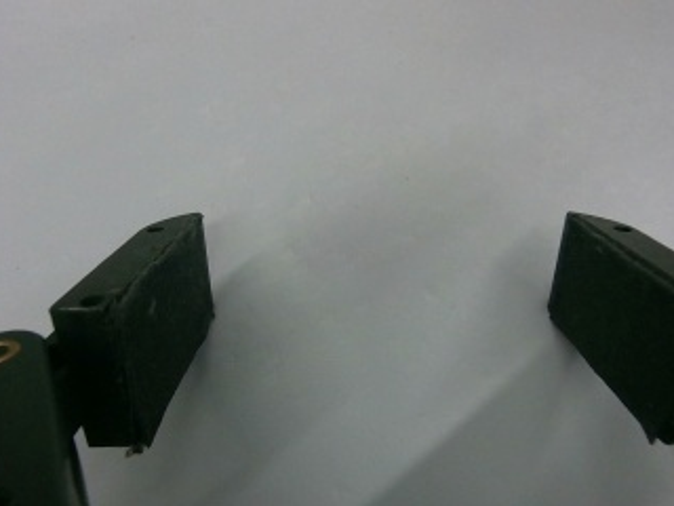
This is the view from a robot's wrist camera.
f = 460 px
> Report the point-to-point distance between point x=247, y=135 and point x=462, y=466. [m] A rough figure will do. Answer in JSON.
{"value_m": 0.12}
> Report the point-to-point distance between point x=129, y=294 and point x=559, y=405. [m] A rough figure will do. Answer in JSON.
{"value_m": 0.11}
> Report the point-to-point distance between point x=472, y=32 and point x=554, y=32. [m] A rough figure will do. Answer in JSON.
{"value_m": 0.03}
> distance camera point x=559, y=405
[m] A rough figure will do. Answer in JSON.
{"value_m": 0.13}
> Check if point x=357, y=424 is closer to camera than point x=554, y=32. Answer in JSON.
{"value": true}
